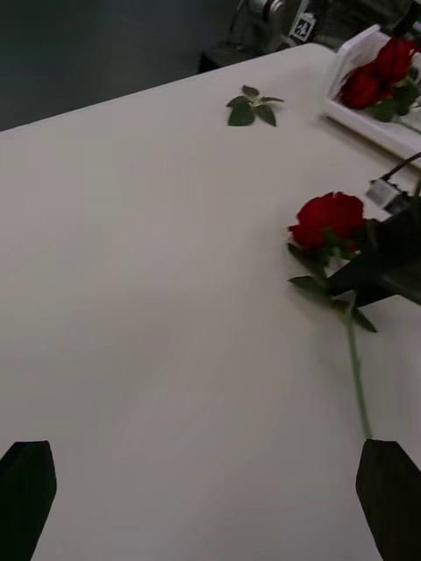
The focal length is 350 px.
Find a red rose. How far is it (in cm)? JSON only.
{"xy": [344, 215], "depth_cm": 39.4}
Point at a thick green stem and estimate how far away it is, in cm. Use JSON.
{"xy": [355, 363], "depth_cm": 35.4}
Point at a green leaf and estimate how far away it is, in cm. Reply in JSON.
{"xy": [243, 114], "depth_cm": 60.0}
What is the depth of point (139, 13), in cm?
279.5
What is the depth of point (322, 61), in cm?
88.5
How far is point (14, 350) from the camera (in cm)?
28.1
